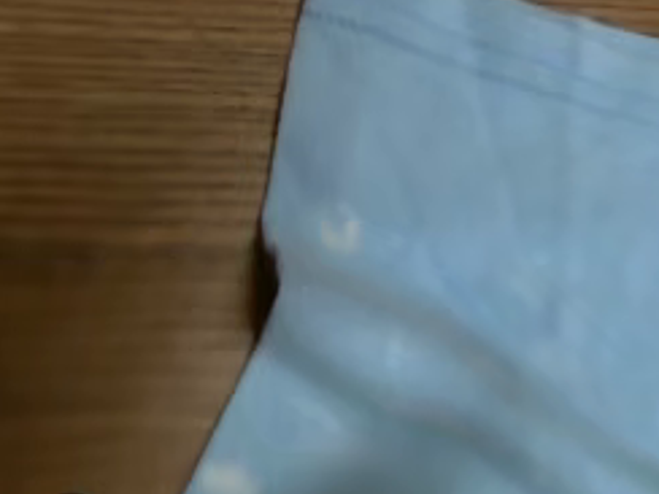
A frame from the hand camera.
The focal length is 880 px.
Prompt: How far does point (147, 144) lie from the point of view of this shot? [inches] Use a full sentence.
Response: From the lens, point (147, 144) is about 7.0 in away.

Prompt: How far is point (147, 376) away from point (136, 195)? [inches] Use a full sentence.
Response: As the crow flies, point (147, 376) to point (136, 195) is 1.4 in.

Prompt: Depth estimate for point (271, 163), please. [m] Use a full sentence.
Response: From the viewpoint of this photo, point (271, 163) is 0.180 m away.

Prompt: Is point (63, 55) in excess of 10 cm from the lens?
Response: yes

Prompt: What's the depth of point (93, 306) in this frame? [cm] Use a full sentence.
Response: The camera is separated from point (93, 306) by 17.4 cm.

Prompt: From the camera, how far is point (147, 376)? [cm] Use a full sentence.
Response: The distance from the camera to point (147, 376) is 17.3 cm.

